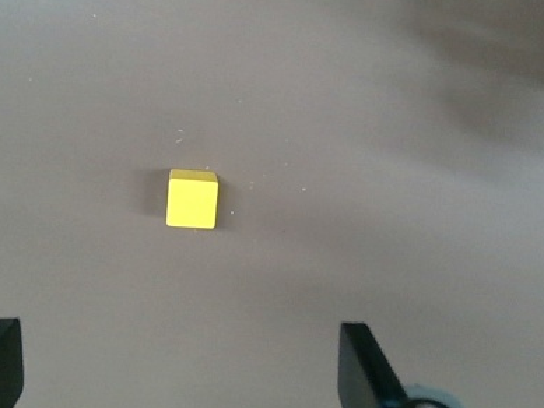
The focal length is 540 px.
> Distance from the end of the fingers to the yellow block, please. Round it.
Around 38 cm.
